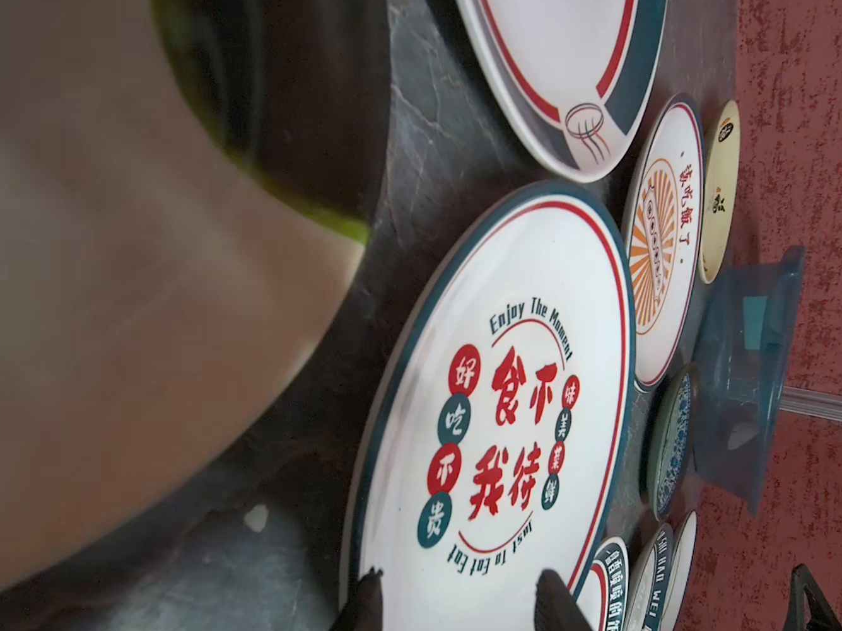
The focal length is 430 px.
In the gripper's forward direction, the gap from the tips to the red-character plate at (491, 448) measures 7.4 centimetres.
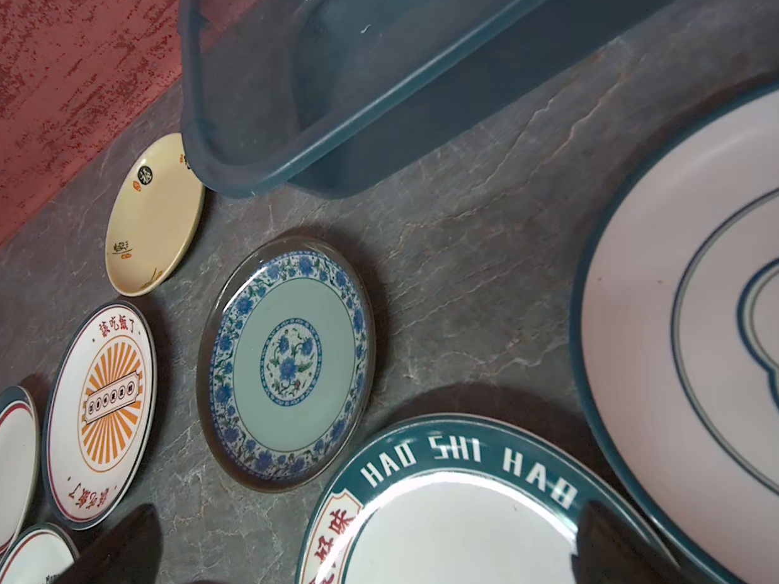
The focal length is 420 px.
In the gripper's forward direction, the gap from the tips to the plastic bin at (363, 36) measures 29.7 centimetres.
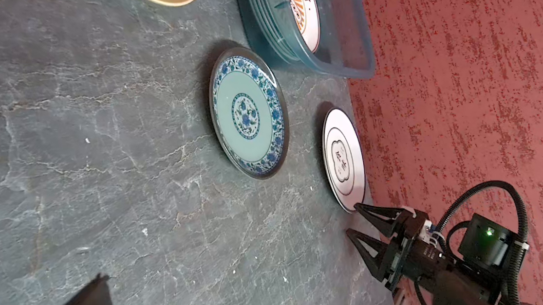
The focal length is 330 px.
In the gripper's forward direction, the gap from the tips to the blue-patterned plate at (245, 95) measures 31.5 centimetres.
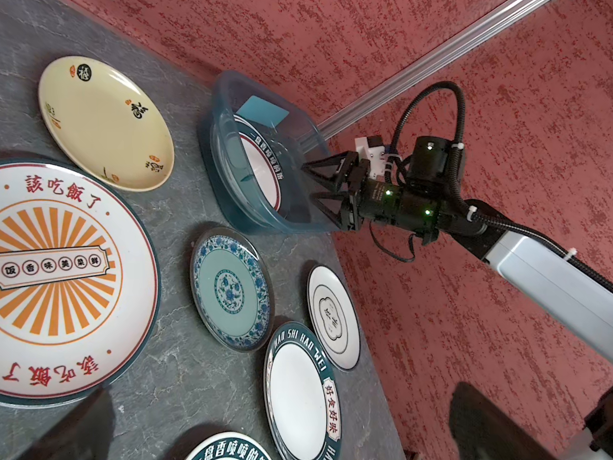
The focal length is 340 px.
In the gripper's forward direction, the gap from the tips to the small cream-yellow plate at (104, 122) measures 32.5 centimetres.
